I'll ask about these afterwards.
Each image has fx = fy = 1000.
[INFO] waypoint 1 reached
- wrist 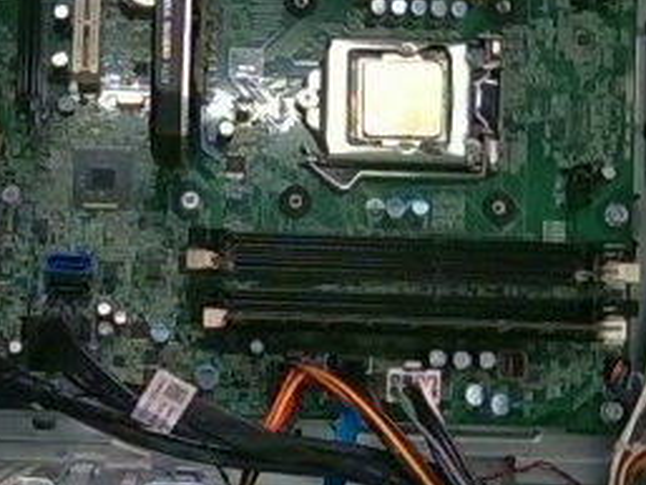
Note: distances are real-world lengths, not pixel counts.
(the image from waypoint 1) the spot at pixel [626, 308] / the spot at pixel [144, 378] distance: 173 millimeters
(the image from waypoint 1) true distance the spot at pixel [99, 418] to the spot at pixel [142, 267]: 80 millimeters
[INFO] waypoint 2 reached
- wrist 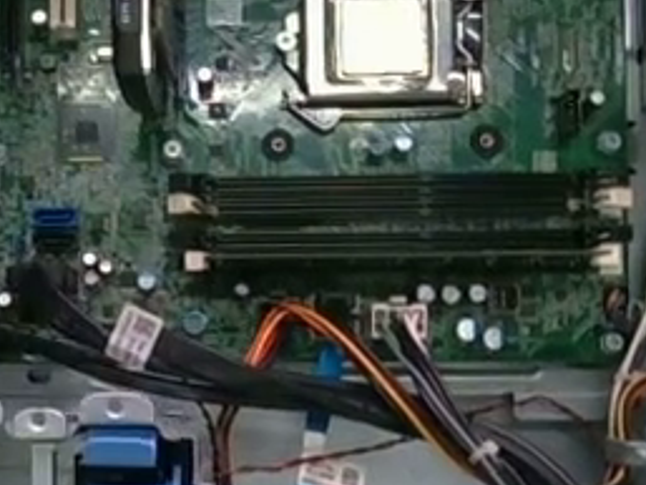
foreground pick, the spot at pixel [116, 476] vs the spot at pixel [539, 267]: The spot at pixel [116, 476]
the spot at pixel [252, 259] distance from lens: 364 millimeters
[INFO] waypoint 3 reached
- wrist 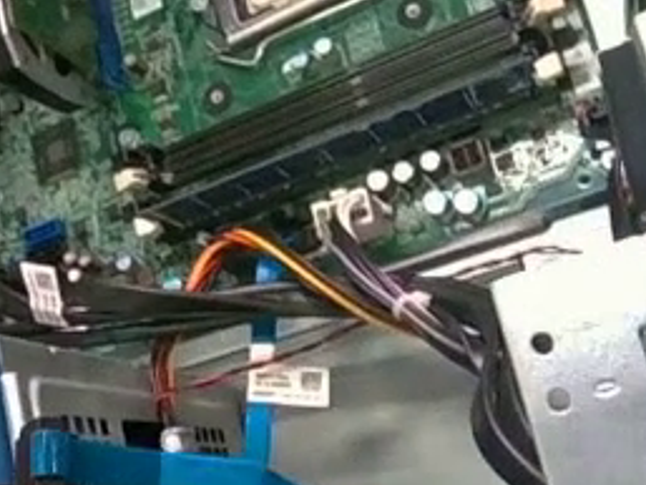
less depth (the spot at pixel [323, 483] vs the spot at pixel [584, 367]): The spot at pixel [584, 367]
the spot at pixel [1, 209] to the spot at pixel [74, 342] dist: 117 millimeters
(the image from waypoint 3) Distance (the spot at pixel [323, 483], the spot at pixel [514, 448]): 152 millimeters
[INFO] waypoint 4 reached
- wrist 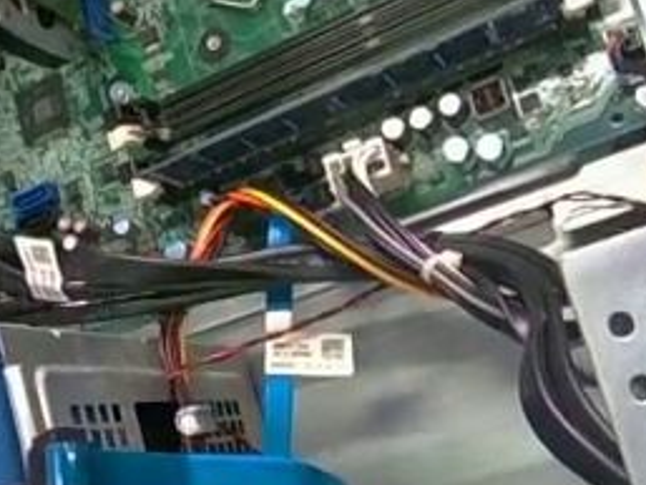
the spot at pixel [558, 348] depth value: 221 millimeters
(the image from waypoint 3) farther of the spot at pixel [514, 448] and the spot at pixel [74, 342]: The spot at pixel [74, 342]
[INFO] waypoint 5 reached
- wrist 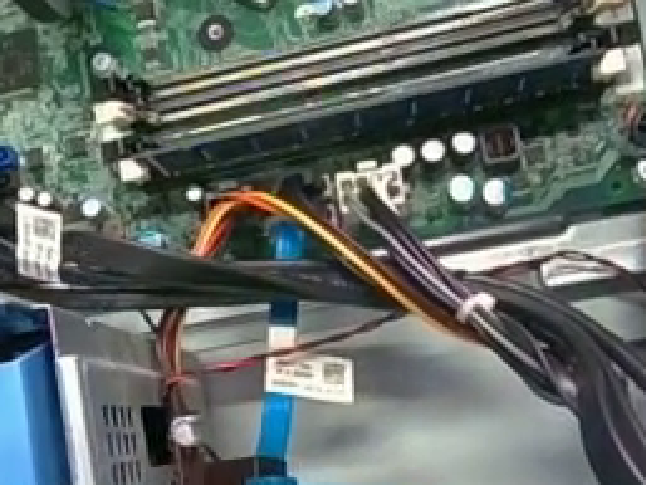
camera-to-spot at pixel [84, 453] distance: 187 millimeters
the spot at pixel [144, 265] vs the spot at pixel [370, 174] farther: The spot at pixel [370, 174]
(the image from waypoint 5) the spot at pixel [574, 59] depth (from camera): 297 millimeters
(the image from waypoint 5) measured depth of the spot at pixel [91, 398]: 199 millimeters
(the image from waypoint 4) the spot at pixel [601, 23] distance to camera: 316 millimeters
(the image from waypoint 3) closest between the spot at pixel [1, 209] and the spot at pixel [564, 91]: The spot at pixel [564, 91]
